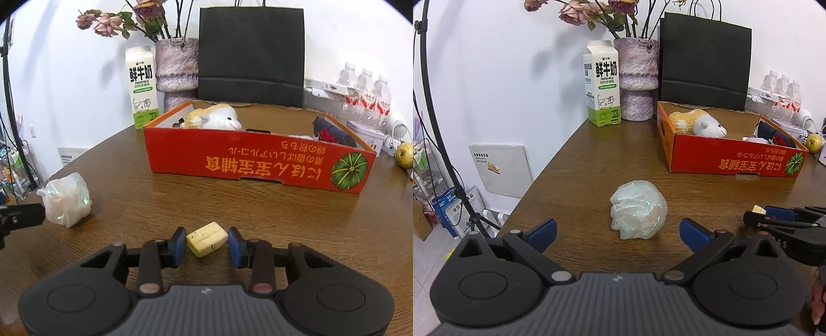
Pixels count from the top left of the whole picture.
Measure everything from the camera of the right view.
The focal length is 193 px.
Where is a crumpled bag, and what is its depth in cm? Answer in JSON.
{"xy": [638, 209], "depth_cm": 17.5}
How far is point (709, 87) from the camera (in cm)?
45.1
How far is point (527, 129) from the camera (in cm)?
74.7
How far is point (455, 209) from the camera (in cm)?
87.2
